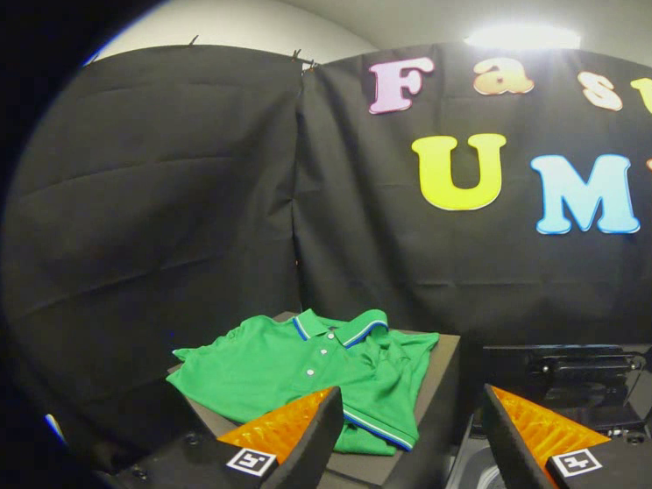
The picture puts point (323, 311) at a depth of 107.8 centimetres.
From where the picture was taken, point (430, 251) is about 91.3 centimetres away.
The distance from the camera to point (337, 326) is 48.3 centimetres.
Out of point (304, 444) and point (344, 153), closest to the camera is point (304, 444).
